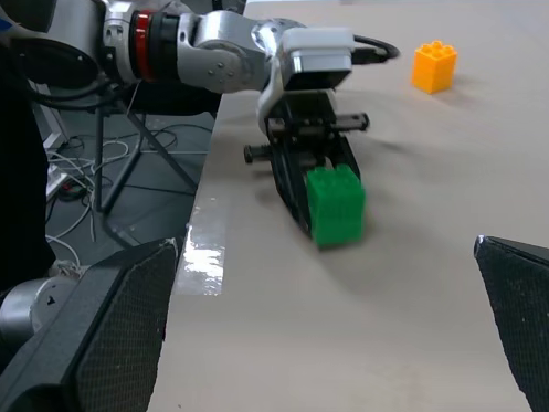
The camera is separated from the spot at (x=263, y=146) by 343 millimeters.
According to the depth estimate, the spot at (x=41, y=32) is 325 millimeters from the camera.
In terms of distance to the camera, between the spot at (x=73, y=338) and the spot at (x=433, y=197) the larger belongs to the spot at (x=433, y=197).
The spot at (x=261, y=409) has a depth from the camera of 210 millimeters.
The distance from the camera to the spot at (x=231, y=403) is 213 millimeters.
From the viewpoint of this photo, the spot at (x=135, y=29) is 348 millimeters away.
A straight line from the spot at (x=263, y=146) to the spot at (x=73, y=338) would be 290 millimeters long.
